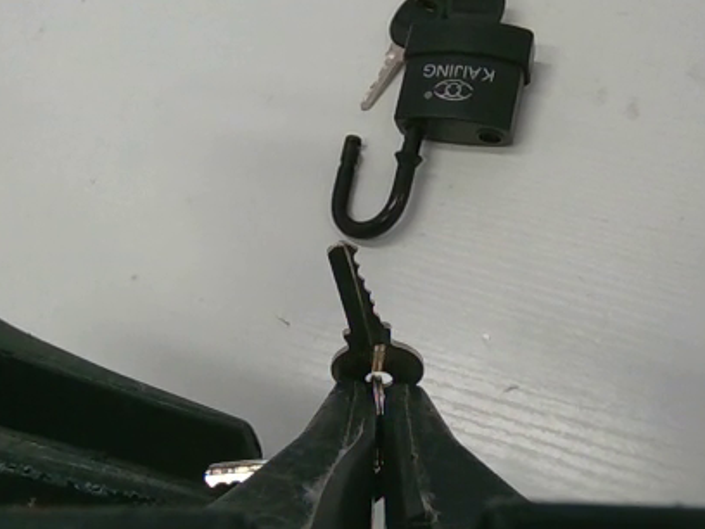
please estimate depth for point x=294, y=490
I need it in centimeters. That's 8.4 cm.
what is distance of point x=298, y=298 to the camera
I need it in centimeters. I'd estimate 31.6 cm.
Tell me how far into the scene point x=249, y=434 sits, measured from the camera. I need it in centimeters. Around 16.0 cm.
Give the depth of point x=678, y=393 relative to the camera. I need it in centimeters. Maybe 24.6 cm.
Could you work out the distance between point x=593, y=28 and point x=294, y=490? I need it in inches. Looks like 11.6 in.
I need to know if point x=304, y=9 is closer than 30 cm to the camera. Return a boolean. False
